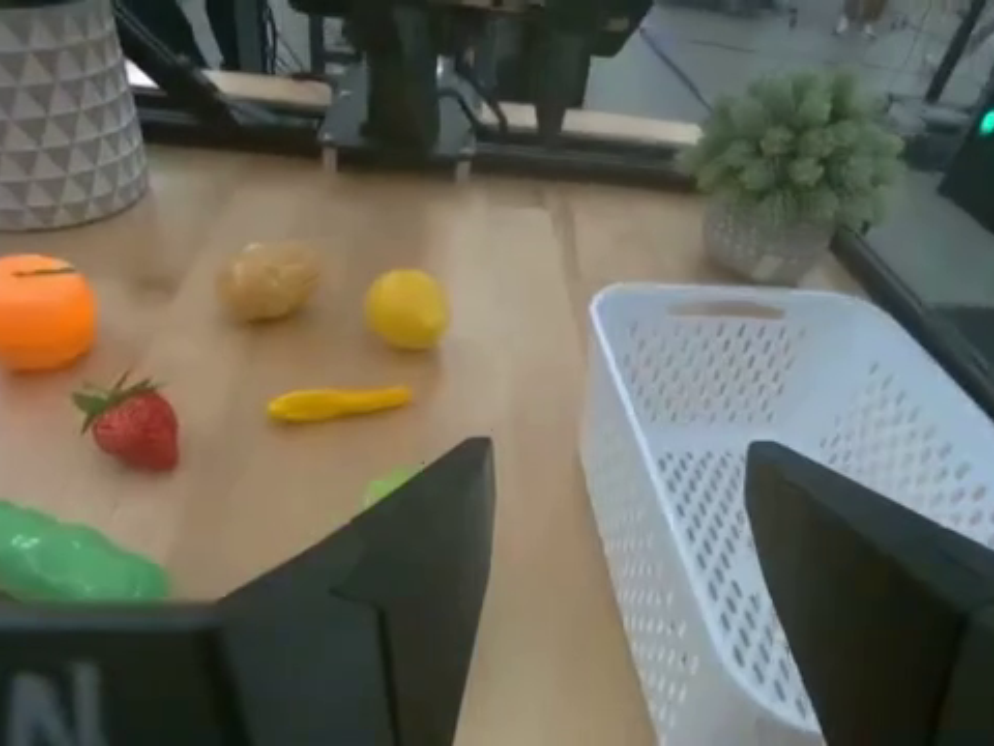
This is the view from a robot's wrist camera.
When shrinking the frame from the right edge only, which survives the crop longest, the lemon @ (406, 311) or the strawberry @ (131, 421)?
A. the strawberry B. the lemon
A
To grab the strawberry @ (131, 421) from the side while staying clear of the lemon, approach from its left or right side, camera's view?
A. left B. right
A
